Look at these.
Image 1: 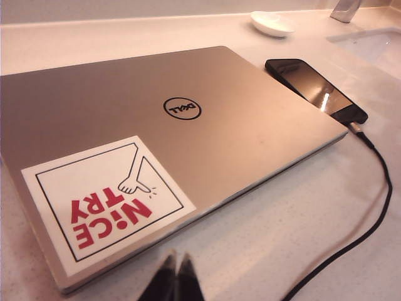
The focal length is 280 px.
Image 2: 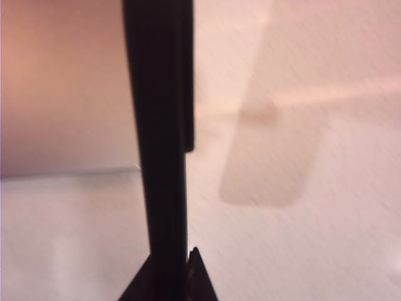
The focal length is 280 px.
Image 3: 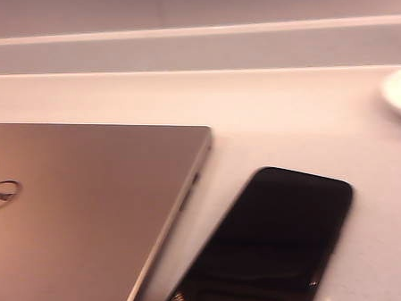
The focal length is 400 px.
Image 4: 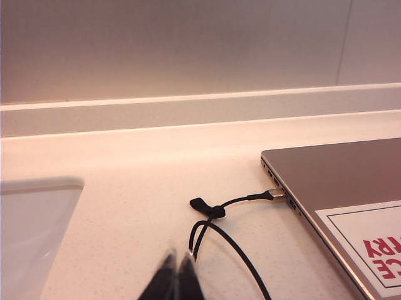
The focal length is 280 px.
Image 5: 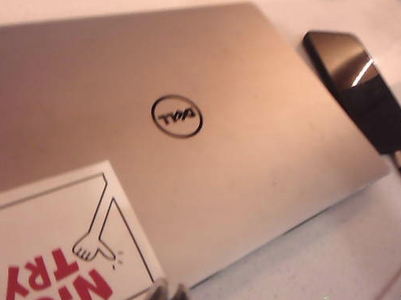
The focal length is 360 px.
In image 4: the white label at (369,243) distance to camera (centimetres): 23
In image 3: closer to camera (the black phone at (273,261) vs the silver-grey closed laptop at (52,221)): black phone
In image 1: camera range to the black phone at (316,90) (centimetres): 42
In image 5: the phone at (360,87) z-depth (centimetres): 39
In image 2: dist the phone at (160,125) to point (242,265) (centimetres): 19
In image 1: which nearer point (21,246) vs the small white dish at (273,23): point (21,246)
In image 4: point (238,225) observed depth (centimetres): 28
